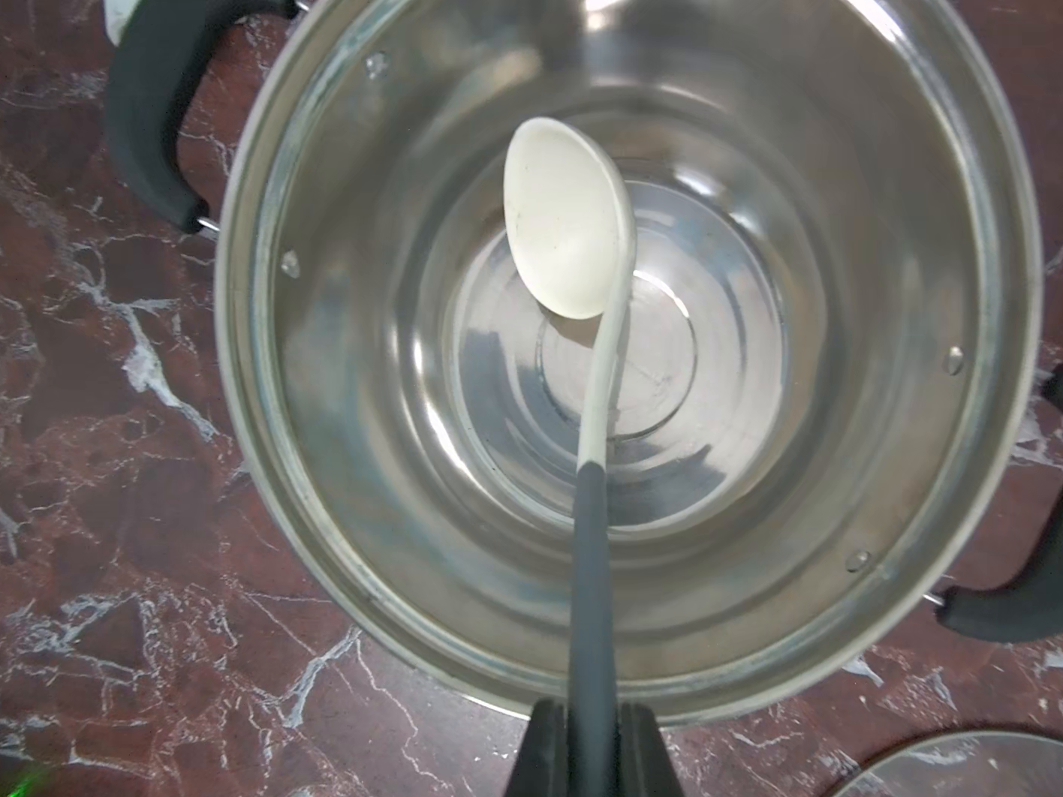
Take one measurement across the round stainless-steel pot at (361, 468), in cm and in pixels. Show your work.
True size ≈ 25.5 cm
Edge pixels: (220, 362), (1034, 362)
Apparent size = 1034 - 220 = 814 px
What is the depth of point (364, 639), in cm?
28.5
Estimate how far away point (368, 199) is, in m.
0.211
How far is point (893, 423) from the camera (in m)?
0.189
